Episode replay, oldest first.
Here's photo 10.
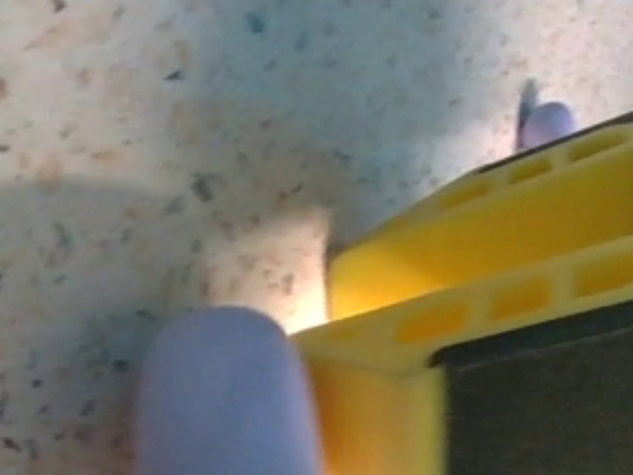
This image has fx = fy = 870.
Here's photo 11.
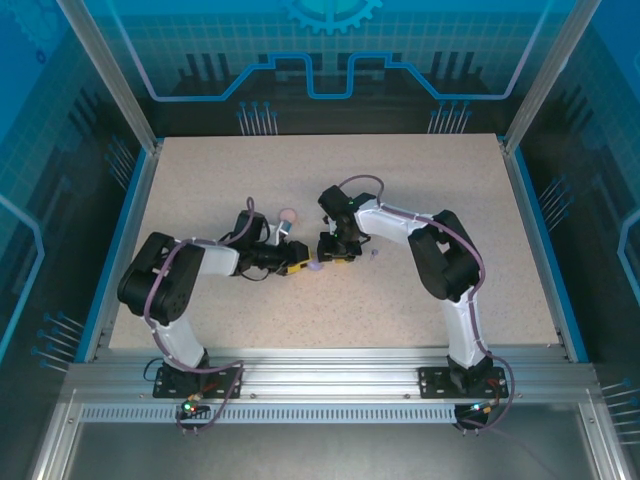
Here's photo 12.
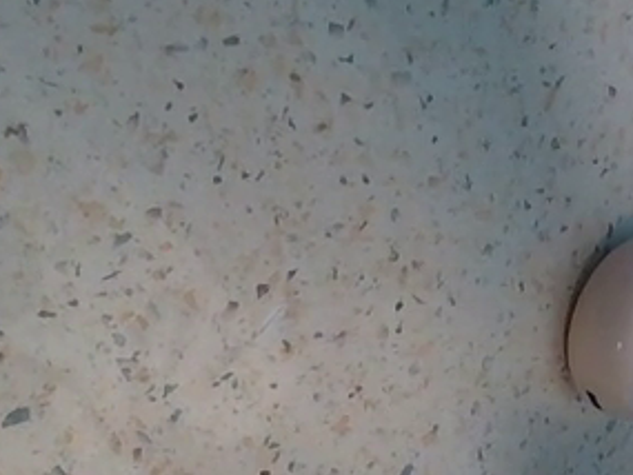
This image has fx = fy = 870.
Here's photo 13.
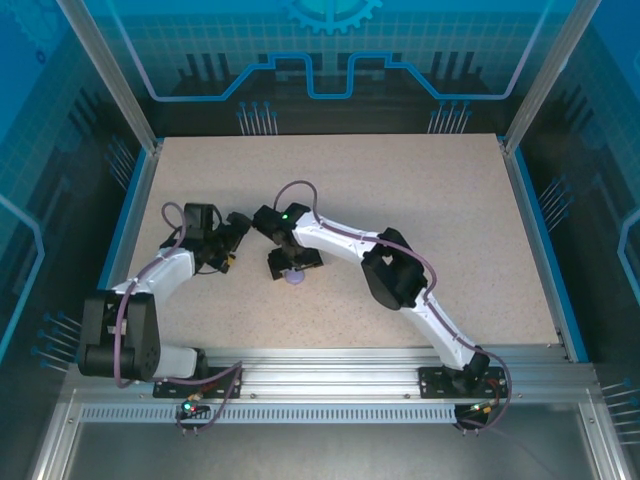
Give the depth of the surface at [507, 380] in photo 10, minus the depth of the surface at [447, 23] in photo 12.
-8.6 centimetres
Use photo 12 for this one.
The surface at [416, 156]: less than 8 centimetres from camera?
No
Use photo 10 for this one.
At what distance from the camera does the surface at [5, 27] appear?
9.3 centimetres
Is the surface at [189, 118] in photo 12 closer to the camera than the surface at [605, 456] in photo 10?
No
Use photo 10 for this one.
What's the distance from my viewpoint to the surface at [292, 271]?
14.7 centimetres
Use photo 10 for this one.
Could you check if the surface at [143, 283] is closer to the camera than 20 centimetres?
Yes
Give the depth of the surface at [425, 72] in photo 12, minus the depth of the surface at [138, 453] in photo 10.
8.4 centimetres
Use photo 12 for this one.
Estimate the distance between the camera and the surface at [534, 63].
19.8 centimetres
